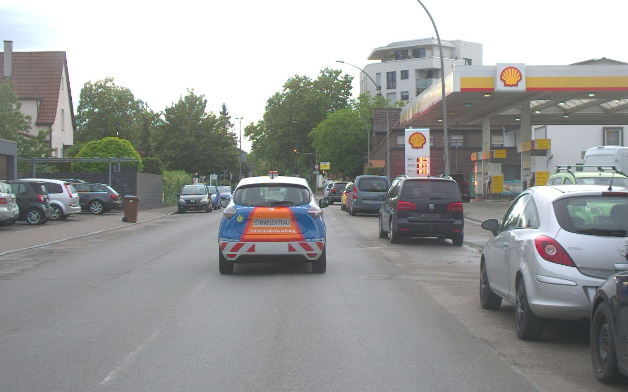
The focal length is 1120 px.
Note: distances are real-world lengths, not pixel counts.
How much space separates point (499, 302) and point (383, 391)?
4.93 meters

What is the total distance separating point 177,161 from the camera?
79.1m

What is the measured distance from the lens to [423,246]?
25538mm

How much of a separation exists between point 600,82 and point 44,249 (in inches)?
1105

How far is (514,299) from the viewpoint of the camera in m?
11.6

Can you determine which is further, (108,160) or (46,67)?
(46,67)

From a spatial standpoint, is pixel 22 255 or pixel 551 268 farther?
pixel 22 255

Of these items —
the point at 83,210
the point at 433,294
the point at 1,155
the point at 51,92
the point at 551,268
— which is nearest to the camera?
the point at 551,268

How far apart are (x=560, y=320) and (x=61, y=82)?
70418mm

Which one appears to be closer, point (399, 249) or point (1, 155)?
point (399, 249)

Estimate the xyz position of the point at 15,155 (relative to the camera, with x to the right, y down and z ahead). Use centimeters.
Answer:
(-1391, -172, 5268)

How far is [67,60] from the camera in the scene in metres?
78.2

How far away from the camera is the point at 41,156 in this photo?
60668mm

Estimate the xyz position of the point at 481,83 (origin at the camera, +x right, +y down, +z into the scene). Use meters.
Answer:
(7.04, -4.46, 46.38)

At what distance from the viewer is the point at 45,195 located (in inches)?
1530

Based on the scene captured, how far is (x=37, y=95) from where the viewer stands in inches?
3009

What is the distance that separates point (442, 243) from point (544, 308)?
656 inches

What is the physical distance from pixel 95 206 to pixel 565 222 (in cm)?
4220

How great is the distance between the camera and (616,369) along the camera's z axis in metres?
8.17

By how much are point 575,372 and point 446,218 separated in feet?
57.1

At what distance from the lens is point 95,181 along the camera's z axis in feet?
167

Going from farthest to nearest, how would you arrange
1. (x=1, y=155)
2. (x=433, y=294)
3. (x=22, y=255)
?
(x=1, y=155), (x=22, y=255), (x=433, y=294)

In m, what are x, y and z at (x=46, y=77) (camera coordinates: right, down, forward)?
(-18.25, -7.81, 77.16)
